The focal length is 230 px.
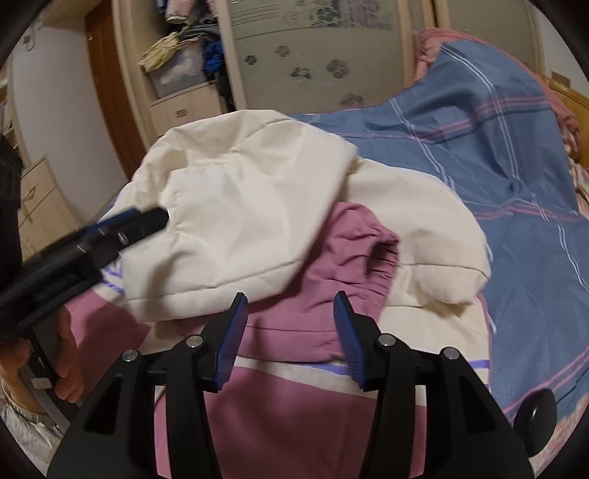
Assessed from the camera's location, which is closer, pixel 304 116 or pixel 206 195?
pixel 206 195

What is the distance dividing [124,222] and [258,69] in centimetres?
98.5

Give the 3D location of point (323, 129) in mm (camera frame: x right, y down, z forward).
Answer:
(88, -310, 575)

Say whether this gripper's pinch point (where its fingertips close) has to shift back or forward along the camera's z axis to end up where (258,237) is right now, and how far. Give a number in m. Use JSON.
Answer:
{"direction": "forward", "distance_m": 0.038}

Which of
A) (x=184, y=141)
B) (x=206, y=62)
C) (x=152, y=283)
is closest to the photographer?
(x=152, y=283)

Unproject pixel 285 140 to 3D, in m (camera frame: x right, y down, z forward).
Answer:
(-0.007, -0.131, 0.277)

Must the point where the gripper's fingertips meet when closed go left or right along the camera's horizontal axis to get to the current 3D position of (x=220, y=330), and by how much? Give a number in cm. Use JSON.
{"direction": "left", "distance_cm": 2.9}

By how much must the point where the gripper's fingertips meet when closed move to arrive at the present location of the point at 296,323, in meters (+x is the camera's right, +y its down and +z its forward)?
(0.002, 0.017, 0.011)

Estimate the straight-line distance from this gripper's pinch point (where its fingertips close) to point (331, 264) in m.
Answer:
0.044

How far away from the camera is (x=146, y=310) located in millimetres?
137

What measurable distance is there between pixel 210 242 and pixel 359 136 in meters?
0.502

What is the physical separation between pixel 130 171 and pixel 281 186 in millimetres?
2204

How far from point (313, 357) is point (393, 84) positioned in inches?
42.59

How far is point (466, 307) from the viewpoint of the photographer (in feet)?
0.474

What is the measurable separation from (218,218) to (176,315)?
0.081 metres

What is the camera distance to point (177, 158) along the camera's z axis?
256mm

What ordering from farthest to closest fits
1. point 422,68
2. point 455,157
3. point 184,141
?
point 422,68 > point 455,157 > point 184,141

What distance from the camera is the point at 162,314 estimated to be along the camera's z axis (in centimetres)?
14.1

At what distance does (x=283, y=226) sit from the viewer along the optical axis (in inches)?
6.88

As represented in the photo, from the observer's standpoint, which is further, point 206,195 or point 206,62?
point 206,62

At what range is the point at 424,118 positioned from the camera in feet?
1.599

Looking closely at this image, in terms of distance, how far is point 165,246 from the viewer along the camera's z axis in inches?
6.07

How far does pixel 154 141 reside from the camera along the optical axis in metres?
1.022

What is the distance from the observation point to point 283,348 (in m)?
0.134

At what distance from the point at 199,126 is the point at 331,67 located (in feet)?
2.638

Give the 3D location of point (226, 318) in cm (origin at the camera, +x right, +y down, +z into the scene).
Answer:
(-2.7, 3.3, 9.0)

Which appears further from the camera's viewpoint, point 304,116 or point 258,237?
point 304,116
